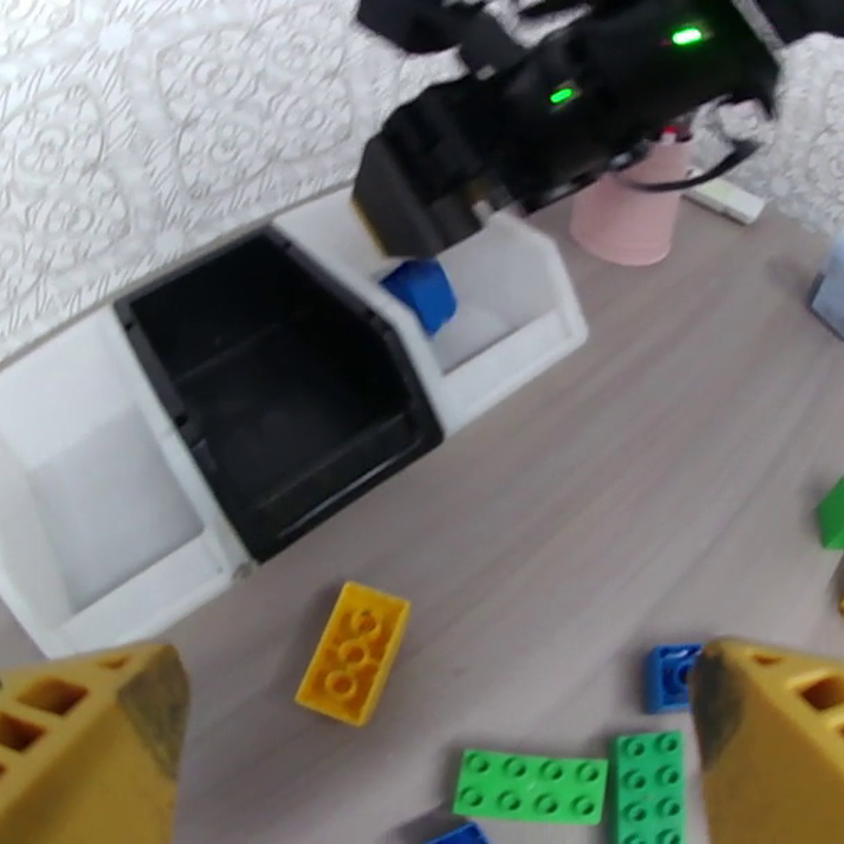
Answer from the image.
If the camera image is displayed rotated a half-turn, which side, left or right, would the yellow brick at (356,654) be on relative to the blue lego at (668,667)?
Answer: Right.
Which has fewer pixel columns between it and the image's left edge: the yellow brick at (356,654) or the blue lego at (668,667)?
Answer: The yellow brick.
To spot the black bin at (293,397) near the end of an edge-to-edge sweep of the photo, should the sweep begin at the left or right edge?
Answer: Right.
